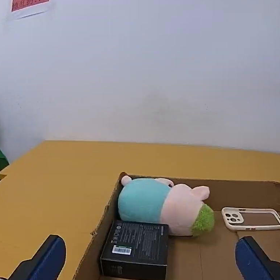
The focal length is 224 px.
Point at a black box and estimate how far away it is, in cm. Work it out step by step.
Location: (136, 251)
Edges: (102, 247), (168, 254)
Size in pixels = √((168 − 102)² + (254 − 247)²) = 66 px
Physical size ≈ 10.2 cm
Depth = focal length × physical size ÷ size in pixels = 224 × 10.2 ÷ 66 = 34.6 cm
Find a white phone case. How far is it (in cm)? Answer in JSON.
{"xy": [254, 219], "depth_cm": 48.0}
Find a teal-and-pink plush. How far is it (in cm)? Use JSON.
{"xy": [161, 205], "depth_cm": 39.6}
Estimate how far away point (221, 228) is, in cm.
45.8
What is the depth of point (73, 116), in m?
0.961
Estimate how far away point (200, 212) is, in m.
0.386
